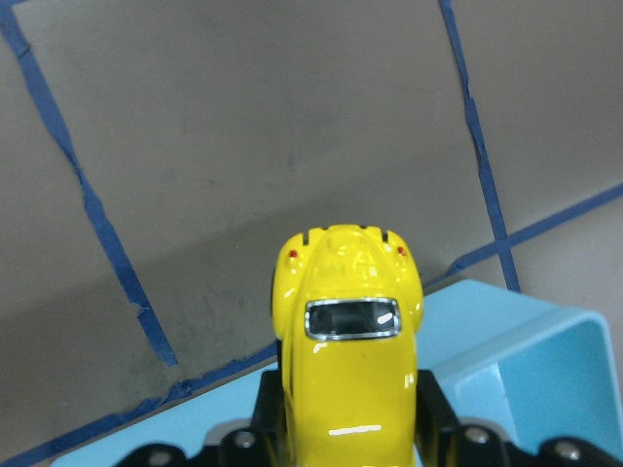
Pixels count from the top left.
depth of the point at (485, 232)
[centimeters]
approximately 31.8 centimeters
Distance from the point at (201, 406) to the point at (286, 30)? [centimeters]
approximately 23.0 centimeters
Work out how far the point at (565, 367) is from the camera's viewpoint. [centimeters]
approximately 26.5 centimeters
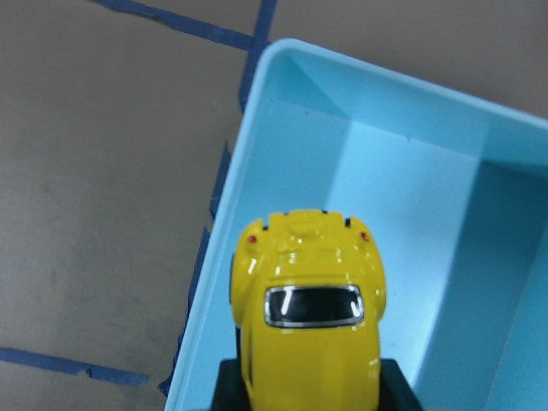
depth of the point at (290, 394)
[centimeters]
approximately 12.9 centimeters
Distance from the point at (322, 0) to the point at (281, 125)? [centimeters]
approximately 8.6 centimeters
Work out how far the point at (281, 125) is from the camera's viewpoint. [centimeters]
approximately 31.1 centimeters
